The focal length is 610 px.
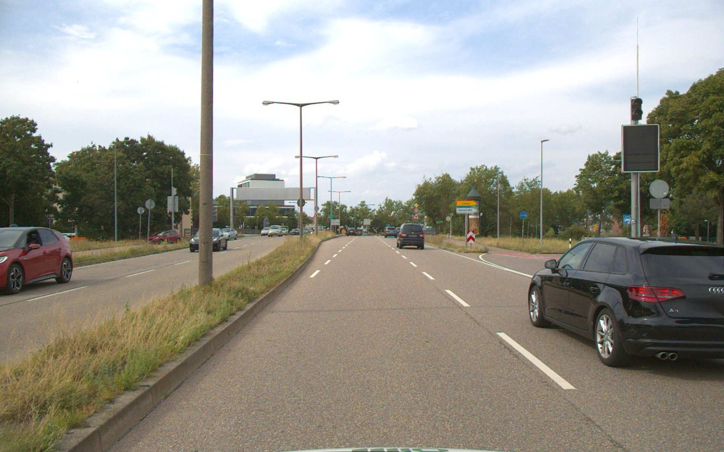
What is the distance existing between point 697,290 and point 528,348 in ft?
7.94

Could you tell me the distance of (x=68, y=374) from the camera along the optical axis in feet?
15.3

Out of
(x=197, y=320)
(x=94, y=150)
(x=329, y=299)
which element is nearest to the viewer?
(x=197, y=320)

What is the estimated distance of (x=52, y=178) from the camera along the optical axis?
188 feet

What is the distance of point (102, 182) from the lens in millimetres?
66667

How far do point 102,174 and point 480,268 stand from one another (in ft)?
185

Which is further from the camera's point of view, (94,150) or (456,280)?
(94,150)

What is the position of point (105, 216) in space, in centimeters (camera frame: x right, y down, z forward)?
(-2867, -67, 6641)

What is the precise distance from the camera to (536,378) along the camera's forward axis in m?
6.21

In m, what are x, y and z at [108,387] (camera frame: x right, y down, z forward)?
(-1.97, 1.20, 4.63)

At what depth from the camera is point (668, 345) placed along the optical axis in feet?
18.9

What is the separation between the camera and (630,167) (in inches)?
899

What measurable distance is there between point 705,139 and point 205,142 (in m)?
37.8

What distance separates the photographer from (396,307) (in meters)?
11.4

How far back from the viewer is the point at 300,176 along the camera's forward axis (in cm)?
4484

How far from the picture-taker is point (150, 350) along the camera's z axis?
218 inches

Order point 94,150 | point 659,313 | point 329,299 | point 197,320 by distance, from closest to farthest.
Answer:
point 659,313
point 197,320
point 329,299
point 94,150

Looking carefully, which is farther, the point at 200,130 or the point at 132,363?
the point at 200,130

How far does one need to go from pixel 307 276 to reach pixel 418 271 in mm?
4348

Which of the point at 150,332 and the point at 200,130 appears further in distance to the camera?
the point at 200,130

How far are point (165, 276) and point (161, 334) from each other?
12838 millimetres

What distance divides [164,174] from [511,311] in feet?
234

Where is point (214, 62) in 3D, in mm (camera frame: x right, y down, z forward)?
(-2603, -2592, 10334)
